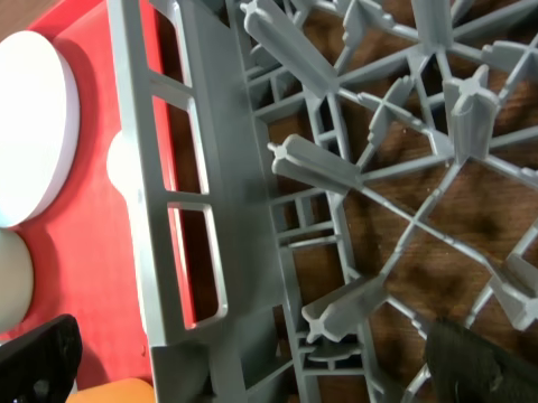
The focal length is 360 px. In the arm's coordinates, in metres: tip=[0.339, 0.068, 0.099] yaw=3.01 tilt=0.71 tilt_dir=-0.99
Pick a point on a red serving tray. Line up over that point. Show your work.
Red serving tray: pixel (79, 240)
Going straight down, the gripper lands at: (346, 288)
Error right in the image ≈ -0.231 m
Error up in the image ≈ 0.018 m
Image right, in the arm's axes = (cos(yaw), sin(yaw)) = (cos(3.01), sin(3.01)) = (-0.991, 0.131)
Image up, in the arm's axes = (-sin(yaw), cos(yaw)) = (-0.131, -0.991)
Move = error right × image right + error up × image up = -0.231 × (-0.991, 0.131) + 0.018 × (-0.131, -0.991) = (0.227, -0.048) m
New position = tip + move = (0.339, 0.068) + (0.227, -0.048) = (0.566, 0.020) m
Length of the move = √(0.227² + (-0.048)²) = 0.232 m
Already lined up (within 0.02 m)? 0.232 ≥ 0.02, so no
